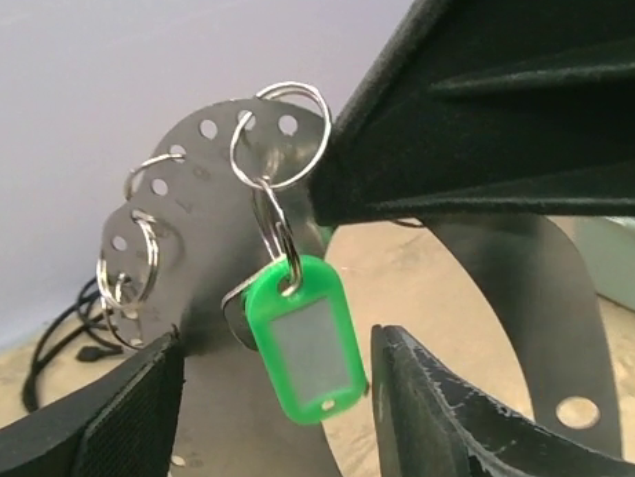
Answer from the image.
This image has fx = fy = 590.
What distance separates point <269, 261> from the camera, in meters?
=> Close to 0.124 m.
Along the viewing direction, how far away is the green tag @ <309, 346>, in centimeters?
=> The camera is 12.5 cm from the green tag @ <309, 346>.
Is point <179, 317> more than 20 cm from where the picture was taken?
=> no
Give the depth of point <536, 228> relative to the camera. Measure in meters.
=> Its depth is about 0.119 m.
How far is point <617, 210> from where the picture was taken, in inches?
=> It's about 3.8 in away.
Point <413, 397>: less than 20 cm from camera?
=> yes
